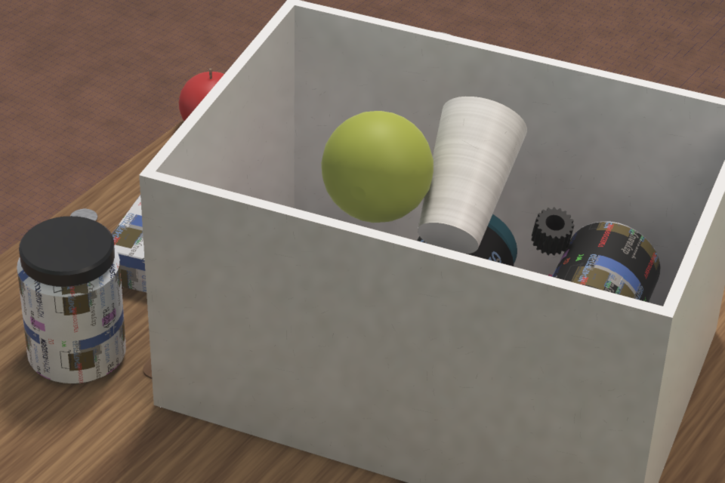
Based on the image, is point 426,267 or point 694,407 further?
point 694,407

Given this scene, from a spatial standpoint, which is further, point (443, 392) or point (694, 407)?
point (694, 407)

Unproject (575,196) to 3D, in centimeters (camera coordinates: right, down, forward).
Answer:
(17.0, -3.6, 145.9)

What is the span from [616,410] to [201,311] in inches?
12.21

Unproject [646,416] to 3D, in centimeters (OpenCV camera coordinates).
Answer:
(19.0, 11.7, 122.4)

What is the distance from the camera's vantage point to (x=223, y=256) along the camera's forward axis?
1.287 metres

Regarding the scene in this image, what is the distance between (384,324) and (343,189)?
0.107 m

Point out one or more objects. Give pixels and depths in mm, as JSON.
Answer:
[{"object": "cup", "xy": [469, 171], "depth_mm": 1325}]

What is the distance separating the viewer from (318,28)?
145.8 cm

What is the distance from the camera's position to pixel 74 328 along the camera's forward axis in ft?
4.544

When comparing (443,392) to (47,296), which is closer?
(443,392)

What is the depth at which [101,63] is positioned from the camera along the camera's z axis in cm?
339.9

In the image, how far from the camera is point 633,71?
3.424 m

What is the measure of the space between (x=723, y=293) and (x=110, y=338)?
1.602 ft

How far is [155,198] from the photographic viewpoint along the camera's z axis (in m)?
1.279

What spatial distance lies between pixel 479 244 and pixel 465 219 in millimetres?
55

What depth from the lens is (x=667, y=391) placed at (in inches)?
49.27

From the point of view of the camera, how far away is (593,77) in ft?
4.551
